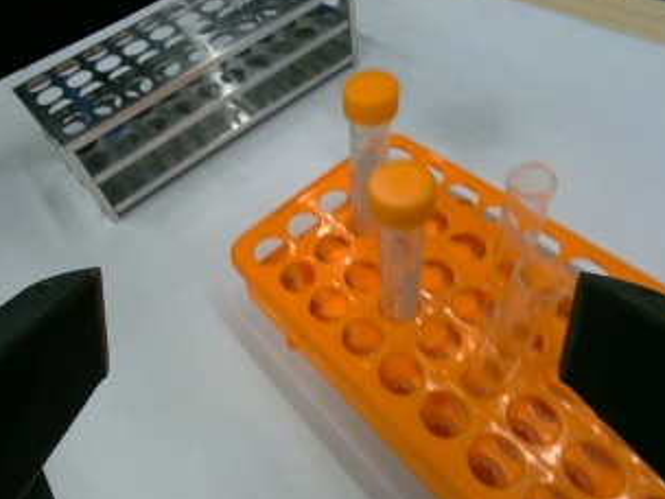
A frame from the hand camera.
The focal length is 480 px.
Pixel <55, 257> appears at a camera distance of 317 millimetres.
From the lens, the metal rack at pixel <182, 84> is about 306 millimetres away.
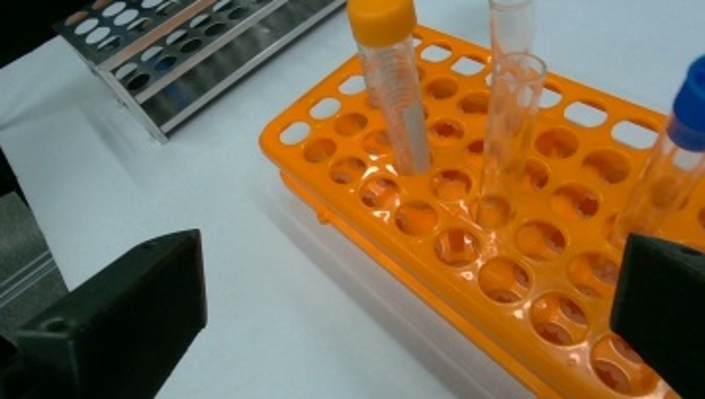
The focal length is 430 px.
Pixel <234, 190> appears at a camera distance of 287 millimetres.
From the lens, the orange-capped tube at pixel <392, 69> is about 144 millimetres away.
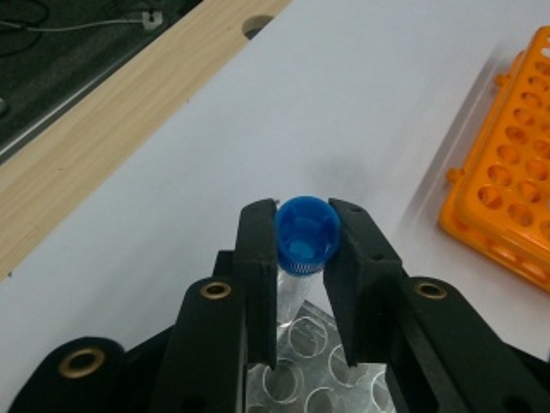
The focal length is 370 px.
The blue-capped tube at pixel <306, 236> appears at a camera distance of 92 millimetres.
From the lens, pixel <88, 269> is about 267 millimetres away.
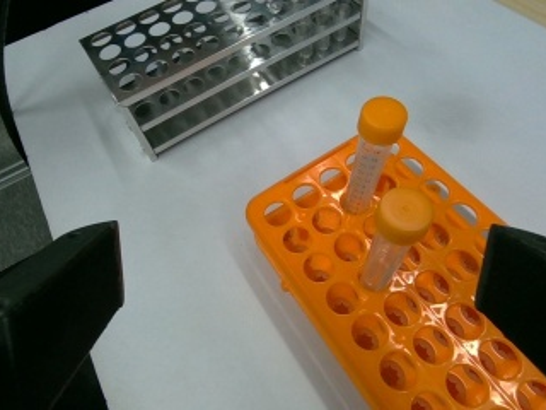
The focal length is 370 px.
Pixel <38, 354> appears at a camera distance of 60 millimetres.
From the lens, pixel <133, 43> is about 310 millimetres away.
